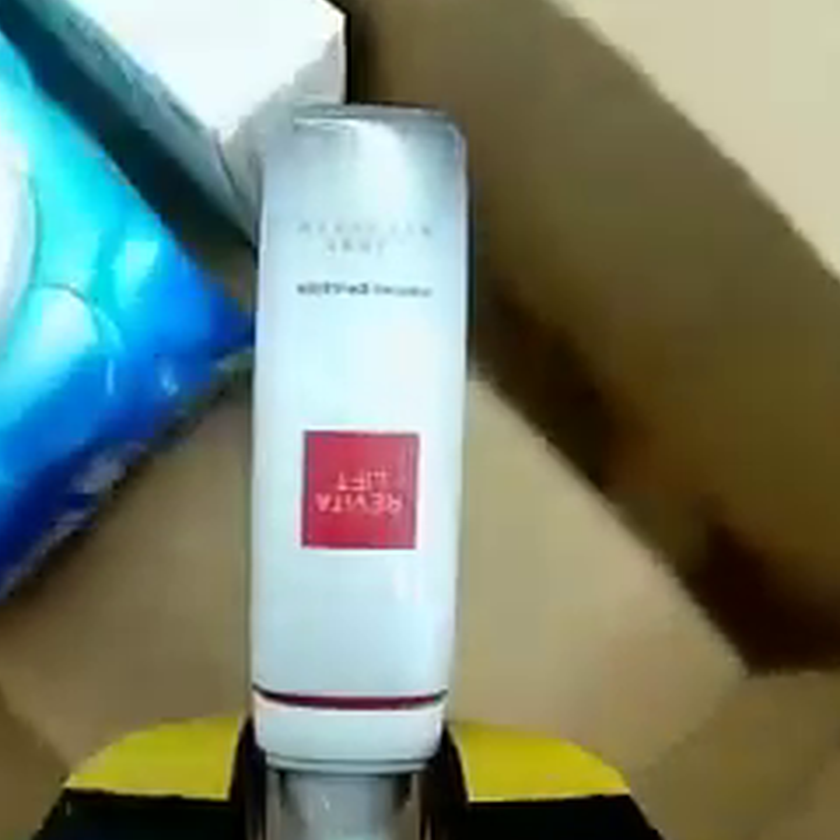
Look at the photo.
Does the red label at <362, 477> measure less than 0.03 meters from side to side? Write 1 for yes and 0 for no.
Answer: 1
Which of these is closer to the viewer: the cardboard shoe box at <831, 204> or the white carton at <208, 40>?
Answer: The cardboard shoe box
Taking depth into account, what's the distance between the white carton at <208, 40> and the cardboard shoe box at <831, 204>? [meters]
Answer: 0.092 meters
